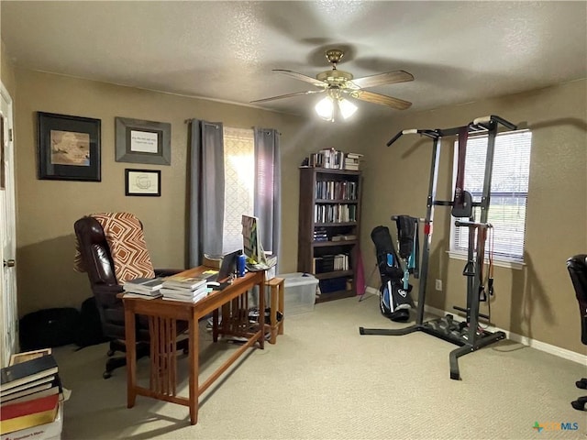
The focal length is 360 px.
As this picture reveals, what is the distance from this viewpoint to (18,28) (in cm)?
224

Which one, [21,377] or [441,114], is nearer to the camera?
[21,377]

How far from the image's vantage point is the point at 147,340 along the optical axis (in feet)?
8.25

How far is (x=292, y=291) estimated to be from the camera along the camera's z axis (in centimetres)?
412

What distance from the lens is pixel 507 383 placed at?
8.74ft

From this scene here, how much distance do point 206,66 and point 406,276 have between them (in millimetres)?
2896

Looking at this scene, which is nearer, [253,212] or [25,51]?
[25,51]

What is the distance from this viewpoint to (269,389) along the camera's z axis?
2.54 meters

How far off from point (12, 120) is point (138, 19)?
1.66m

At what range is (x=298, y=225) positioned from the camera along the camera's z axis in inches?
186

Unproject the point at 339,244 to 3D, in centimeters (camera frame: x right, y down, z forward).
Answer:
(62, 33, 480)

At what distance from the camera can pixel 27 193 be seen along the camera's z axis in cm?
309

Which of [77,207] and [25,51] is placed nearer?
[25,51]

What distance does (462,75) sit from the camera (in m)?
2.97

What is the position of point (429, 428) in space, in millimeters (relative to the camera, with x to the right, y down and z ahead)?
(816, 1249, 2133)

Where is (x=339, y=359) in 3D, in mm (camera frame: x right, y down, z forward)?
(391, 1180, 3004)

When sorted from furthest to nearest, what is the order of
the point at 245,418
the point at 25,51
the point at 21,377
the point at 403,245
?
the point at 403,245 > the point at 25,51 > the point at 245,418 > the point at 21,377

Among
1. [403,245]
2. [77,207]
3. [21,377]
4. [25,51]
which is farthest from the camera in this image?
[403,245]

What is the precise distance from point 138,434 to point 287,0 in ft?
8.28

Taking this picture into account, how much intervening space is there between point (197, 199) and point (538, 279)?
11.2ft

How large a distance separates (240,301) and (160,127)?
6.37ft

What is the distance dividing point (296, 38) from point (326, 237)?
286 centimetres

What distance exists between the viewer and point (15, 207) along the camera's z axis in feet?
9.67
